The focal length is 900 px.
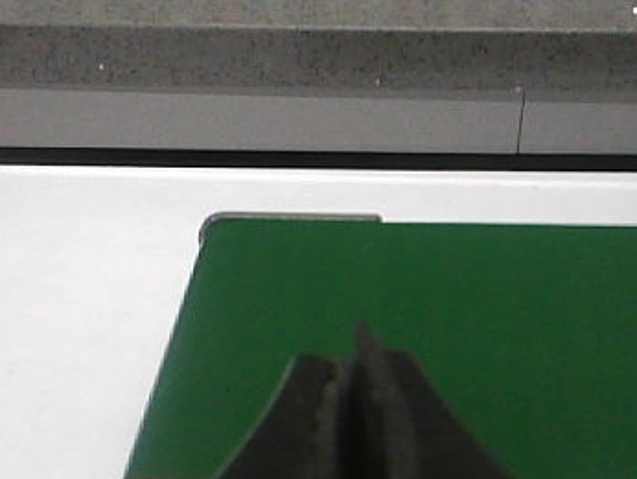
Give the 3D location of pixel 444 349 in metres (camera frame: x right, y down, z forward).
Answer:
(0.046, 0.040, 0.329)

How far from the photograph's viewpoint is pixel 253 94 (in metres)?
0.552

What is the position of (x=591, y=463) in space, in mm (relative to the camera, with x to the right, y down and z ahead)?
(84, 69, 281)

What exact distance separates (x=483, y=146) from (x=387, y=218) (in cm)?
9.2

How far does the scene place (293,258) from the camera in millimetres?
378

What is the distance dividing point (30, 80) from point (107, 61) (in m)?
0.051

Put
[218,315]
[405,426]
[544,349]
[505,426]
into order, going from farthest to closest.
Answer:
[218,315]
[544,349]
[505,426]
[405,426]

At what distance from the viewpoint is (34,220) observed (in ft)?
1.748

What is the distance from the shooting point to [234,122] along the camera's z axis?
22.42 inches

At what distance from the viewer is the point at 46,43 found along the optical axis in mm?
540

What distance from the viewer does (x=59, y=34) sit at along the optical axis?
1.754ft

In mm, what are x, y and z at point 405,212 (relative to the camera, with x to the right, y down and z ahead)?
(51, -16, 531)

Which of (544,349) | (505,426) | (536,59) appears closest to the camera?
(505,426)

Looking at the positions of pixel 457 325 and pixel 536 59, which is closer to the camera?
pixel 457 325

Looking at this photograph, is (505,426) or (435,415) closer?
(435,415)

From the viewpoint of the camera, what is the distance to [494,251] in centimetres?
37.9

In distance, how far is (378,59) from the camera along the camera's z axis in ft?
1.738

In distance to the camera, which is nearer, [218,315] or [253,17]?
[218,315]

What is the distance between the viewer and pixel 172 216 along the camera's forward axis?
531mm

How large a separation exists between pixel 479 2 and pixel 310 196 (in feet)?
0.522

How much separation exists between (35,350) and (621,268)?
0.882 feet

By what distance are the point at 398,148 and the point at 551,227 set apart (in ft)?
0.658

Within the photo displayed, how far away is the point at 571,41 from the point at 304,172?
17.9 centimetres
